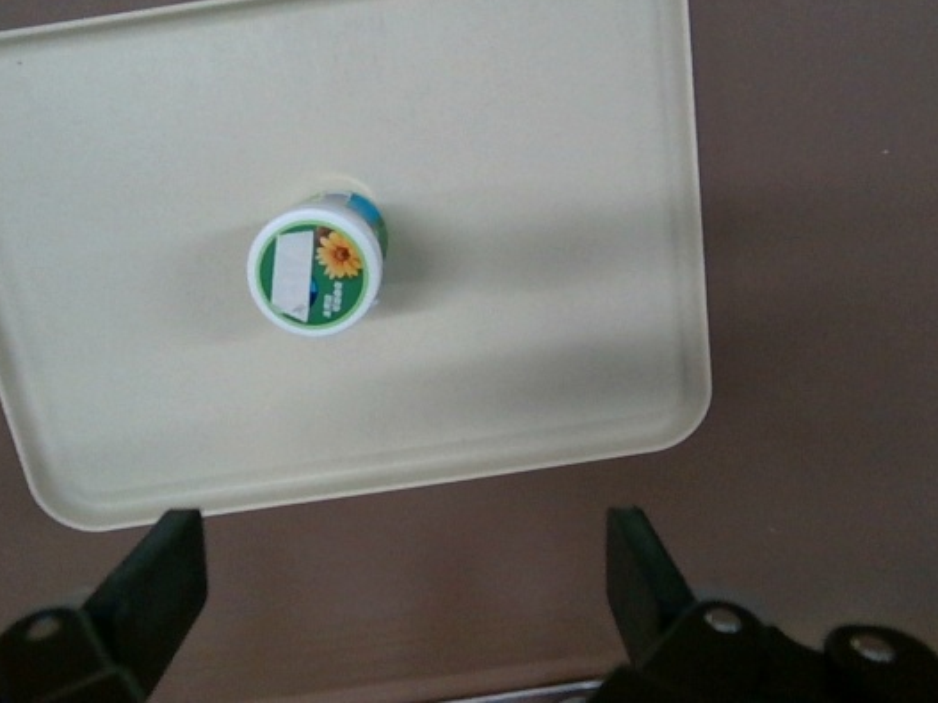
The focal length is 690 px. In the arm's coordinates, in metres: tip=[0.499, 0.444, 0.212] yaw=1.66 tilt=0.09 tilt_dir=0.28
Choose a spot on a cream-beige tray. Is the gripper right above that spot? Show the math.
Cream-beige tray: pixel (568, 100)
Where the gripper would land: (427, 286)
Gap right in the picture ≈ 0.074 m
Gap up in the picture ≈ 0.096 m
Picture right, in the arm's axes = (cos(yaw), sin(yaw)) = (cos(1.66), sin(1.66)) = (-0.089, 0.996)
Picture up, in the arm's axes = (-sin(yaw), cos(yaw)) = (-0.996, -0.089)
Move = gap right × picture right + gap up × picture up = 0.074 × (-0.089, 0.996) + 0.096 × (-0.996, -0.089) = (-0.102, 0.065) m
Target = tip + move = (0.499, 0.444) + (-0.102, 0.065) = (0.397, 0.509) m
Distance to move = √((-0.102)² + 0.065²) = 0.121 m
Lined up (within 0.02 m)? 0.121 ≥ 0.02, so no
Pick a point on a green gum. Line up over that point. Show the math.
Green gum: pixel (317, 271)
Where the gripper would land: (427, 286)
Gap right in the picture ≈ -0.043 m
Gap up in the picture ≈ 0.028 m
Picture right, in the arm's axes = (cos(yaw), sin(yaw)) = (cos(1.66), sin(1.66)) = (-0.089, 0.996)
Picture up, in the arm's axes = (-sin(yaw), cos(yaw)) = (-0.996, -0.089)
Move = gap right × picture right + gap up × picture up = -0.043 × (-0.089, 0.996) + 0.028 × (-0.996, -0.089) = (-0.024, -0.045) m
Target = tip + move = (0.499, 0.444) + (-0.024, -0.045) = (0.475, 0.399) m
Distance to move = √((-0.024)² + (-0.045)²) = 0.051 m
Lined up to begin with (within 0.02 m)? 0.051 ≥ 0.02, so no
